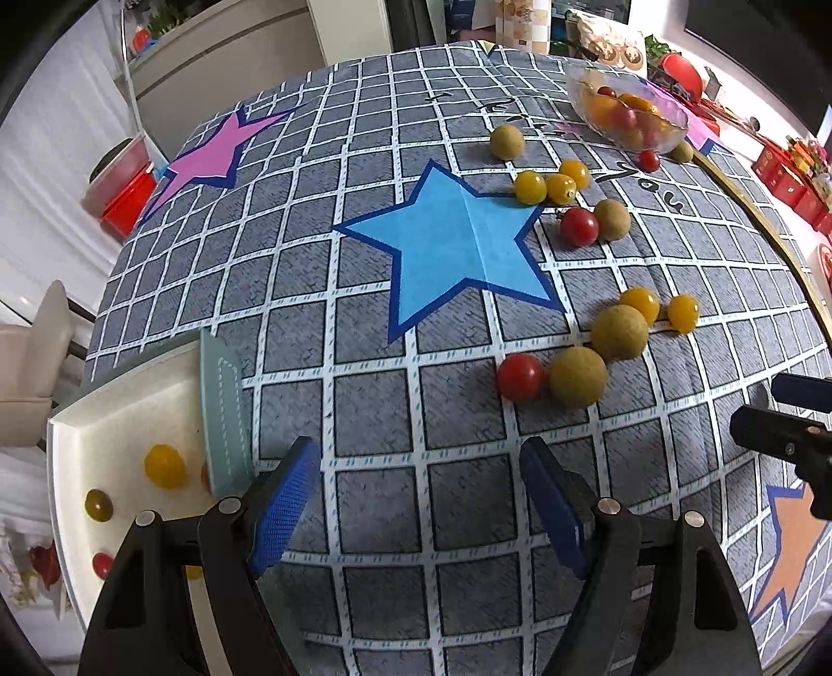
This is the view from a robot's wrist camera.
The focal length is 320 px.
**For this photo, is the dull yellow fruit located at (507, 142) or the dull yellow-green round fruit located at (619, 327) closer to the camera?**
the dull yellow-green round fruit

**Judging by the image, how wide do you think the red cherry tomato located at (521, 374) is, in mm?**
19 millimeters

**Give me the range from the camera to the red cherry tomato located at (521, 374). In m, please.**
0.119 meters

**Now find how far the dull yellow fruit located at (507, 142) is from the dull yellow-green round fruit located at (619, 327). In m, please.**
0.145 meters

